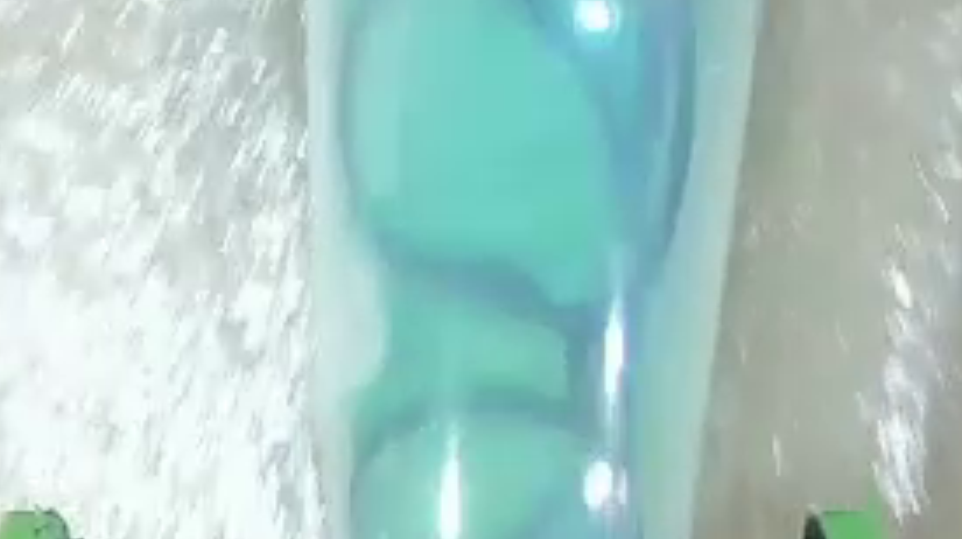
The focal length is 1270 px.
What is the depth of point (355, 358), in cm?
19.1
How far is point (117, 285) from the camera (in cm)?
20.0
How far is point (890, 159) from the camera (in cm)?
20.6
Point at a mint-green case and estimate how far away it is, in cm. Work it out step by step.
Position in the image: (533, 267)
Endpoints: (313, 274), (722, 274)
Apparent span = 722 - 313 = 409 px
Real span: about 6.2 cm
Distance from the camera = focal length * real span / apparent span = 1270 * 6.2 / 409 = 19.3 cm
